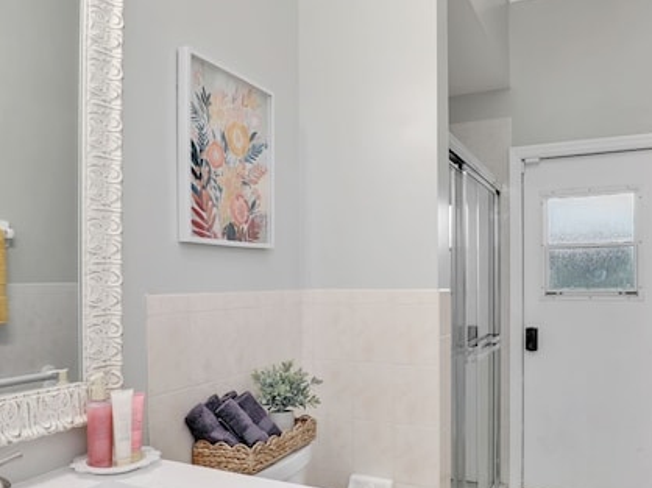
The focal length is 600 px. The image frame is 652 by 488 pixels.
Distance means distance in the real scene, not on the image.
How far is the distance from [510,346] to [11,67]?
2.94 metres

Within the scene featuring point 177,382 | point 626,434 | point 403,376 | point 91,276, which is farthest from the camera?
point 626,434

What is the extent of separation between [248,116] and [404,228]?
61 cm

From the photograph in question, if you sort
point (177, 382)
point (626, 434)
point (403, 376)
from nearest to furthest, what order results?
1. point (177, 382)
2. point (403, 376)
3. point (626, 434)

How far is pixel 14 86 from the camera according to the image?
1.13m

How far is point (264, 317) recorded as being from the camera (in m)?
1.89

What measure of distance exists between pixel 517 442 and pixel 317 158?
7.13 feet

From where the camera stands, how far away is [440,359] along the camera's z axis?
1.91 meters

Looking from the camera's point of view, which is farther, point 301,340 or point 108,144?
point 301,340

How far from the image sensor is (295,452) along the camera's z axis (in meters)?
1.65

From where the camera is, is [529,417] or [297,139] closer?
[297,139]

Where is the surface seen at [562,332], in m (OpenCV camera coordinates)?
(1.31, 0.50, 3.32)

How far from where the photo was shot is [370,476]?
1.97 m

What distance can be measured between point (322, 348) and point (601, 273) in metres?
1.93

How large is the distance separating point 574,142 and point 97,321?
2841 mm

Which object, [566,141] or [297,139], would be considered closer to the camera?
[297,139]

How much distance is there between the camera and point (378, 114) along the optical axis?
2031mm

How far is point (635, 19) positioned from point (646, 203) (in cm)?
97

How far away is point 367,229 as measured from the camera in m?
2.02

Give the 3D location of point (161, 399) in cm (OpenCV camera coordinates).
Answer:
(-41, 39, 144)

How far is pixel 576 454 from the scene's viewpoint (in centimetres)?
326

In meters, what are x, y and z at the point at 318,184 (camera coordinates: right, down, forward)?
(-0.03, -0.21, 2.12)

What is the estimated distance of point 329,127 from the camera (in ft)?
6.93
